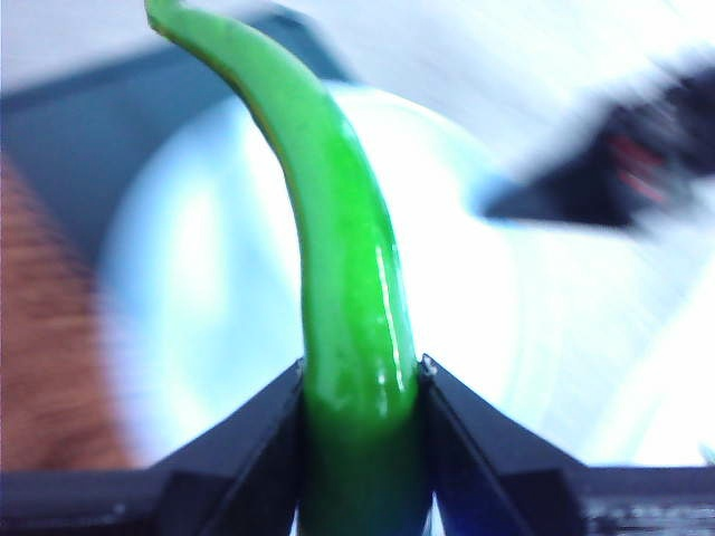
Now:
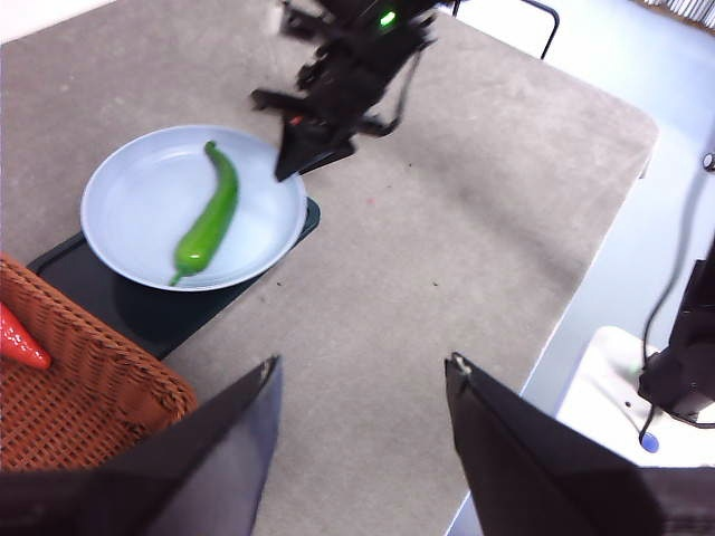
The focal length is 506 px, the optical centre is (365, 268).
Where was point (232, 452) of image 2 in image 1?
on the gripper
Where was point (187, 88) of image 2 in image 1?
out of view
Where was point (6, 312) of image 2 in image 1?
out of view
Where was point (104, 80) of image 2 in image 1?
out of view
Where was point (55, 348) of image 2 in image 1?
out of view
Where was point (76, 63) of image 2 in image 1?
out of view
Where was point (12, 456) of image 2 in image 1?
out of view
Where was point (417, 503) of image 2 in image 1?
out of view
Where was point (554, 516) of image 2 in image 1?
on the gripper
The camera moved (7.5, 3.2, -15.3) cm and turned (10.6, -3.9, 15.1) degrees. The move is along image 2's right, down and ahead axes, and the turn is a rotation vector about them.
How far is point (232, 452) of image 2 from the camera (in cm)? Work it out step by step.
Match in image 1: it moves with the camera, so can't triangulate
Depth by eye ≈ 9.4 cm
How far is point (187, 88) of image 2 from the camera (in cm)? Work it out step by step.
Match in image 1: out of view, so can't triangulate
Depth by eye ≈ 66.8 cm
